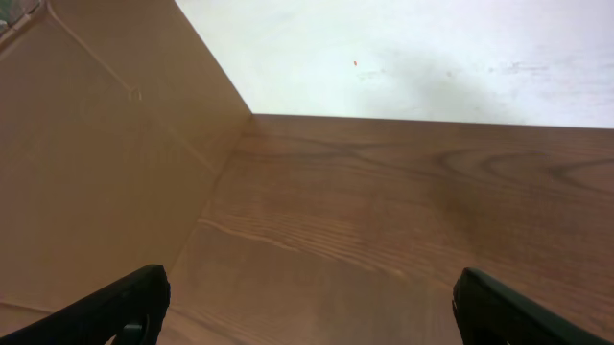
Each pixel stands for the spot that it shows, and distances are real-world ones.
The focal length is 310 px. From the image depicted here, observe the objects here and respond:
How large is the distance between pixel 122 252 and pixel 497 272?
0.693 metres

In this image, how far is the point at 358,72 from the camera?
0.654 metres

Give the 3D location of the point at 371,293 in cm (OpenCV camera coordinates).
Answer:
(11.0, 21.4, 54.7)

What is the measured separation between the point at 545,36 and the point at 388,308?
49.4cm

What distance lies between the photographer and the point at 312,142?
2.588 feet

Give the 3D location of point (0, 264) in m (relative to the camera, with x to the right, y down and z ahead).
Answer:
(-0.464, 0.138, 0.465)

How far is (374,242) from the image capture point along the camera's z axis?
1.953 feet

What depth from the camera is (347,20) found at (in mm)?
560

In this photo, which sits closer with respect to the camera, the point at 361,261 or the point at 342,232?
the point at 361,261

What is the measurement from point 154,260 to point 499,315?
2.451 ft

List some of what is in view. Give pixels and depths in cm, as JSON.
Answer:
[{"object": "tan upright panel", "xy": [106, 164], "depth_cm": 57.6}, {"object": "white wall", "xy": [433, 57], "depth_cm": 56.4}]

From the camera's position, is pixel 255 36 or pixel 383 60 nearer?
pixel 383 60

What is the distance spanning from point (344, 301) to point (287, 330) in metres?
0.118

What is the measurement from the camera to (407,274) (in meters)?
0.545

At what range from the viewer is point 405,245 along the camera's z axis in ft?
1.879

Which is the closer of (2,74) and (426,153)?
(2,74)

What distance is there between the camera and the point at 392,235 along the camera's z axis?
591 millimetres

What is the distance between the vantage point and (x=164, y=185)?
69.2 cm
